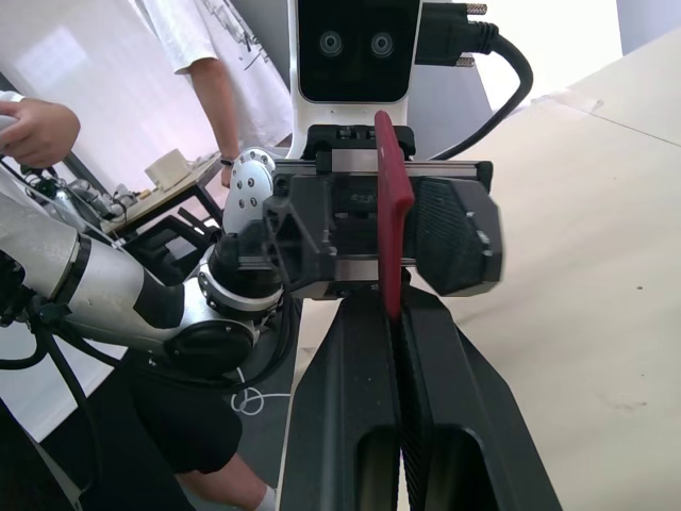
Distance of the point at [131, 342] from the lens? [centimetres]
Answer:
around 30.5 centimetres
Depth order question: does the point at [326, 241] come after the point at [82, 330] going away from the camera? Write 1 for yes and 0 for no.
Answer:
0
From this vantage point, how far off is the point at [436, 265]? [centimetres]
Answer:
around 9.9 centimetres
